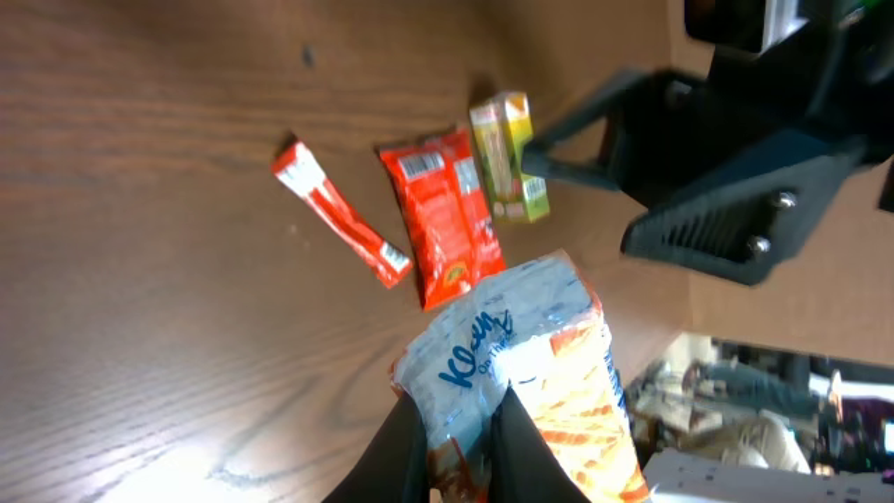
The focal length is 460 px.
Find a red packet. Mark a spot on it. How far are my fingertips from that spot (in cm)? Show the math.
Where the fingertips would meet: at (446, 412), depth ≈ 9.5 cm
Red packet: at (299, 173), depth ≈ 35.8 cm
Ahead = object depth − fingertip depth = 35.8 − 9.5 = 26.3 cm
Right of the fingertips ≈ -11.8 cm
Down from the fingertips ≈ -9.5 cm
Total distance = √(ahead² + right² + down²) = √(26.3² + (-11.8)² + (-9.5)²) = 30.4 cm
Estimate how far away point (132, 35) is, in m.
0.293
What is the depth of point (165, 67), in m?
0.306
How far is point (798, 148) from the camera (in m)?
0.169
